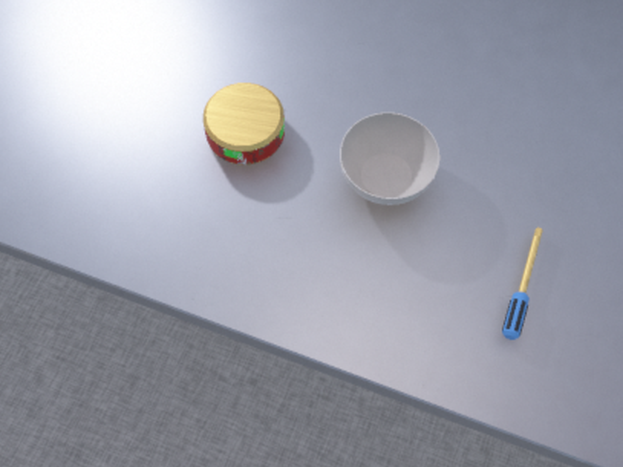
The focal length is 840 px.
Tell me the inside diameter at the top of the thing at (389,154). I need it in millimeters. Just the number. 99
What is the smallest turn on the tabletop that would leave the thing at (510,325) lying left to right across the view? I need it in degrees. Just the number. 70
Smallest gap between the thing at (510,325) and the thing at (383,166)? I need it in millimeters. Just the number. 117
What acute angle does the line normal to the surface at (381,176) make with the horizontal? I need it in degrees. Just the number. 90
